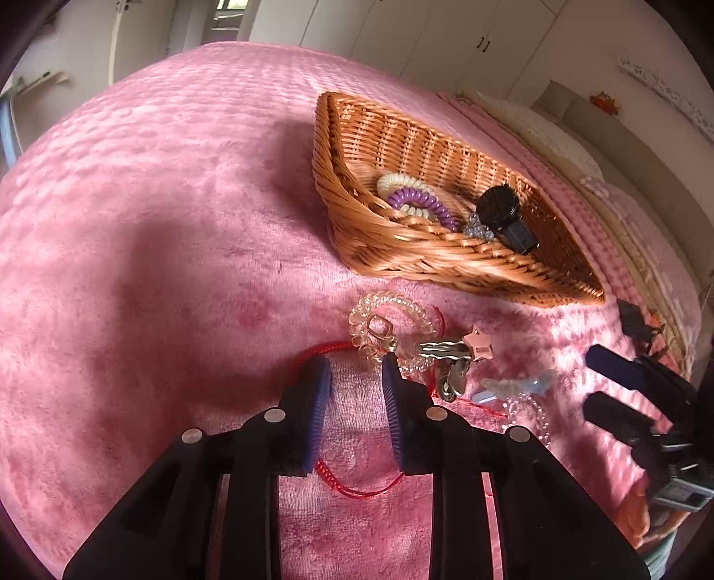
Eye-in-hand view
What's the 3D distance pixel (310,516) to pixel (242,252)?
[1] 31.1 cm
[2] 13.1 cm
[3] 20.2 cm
2
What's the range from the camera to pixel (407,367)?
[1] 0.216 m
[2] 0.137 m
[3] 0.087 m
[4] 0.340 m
2
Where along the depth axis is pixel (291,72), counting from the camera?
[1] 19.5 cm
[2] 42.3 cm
2
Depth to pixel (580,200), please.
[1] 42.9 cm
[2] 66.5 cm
2
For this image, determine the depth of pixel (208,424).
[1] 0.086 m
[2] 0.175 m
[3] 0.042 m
1
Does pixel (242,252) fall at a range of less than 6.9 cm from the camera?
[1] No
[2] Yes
1
